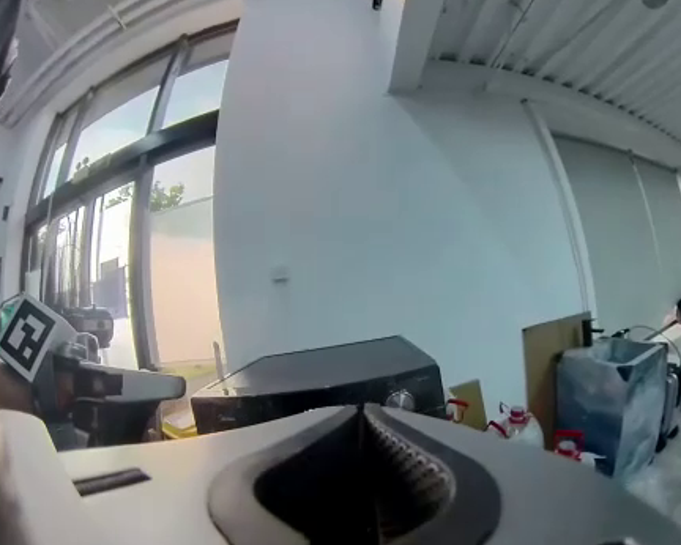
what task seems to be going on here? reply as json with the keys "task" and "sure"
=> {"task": "moving a gripper near a dark boxy appliance", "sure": false}
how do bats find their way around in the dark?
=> most bats make high-pitched sounds and listen for the echoes.
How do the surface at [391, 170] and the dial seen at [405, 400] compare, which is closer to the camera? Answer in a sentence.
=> In the depth comparison of the surface at [391, 170] and the dial seen at [405, 400], the closer one is the dial seen at [405, 400].
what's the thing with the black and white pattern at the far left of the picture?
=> it's a square printed marker, like the kind used for camera tracking.
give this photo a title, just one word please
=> workshop
